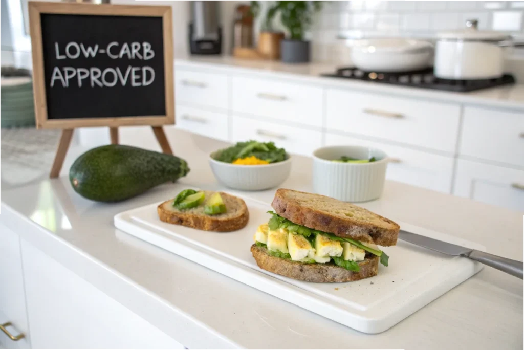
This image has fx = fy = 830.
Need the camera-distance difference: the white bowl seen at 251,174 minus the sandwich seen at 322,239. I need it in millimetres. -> 247 millimetres.
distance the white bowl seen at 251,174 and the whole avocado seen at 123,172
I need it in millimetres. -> 172 millimetres.
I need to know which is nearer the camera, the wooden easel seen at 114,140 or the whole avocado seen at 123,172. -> The whole avocado.
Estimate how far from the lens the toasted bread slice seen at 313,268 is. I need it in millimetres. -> 862 millimetres.
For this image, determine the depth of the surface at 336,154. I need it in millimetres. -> 1161 millimetres.
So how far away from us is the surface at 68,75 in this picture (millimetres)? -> 1205 millimetres.
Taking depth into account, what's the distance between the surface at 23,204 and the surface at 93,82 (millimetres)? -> 229 millimetres.
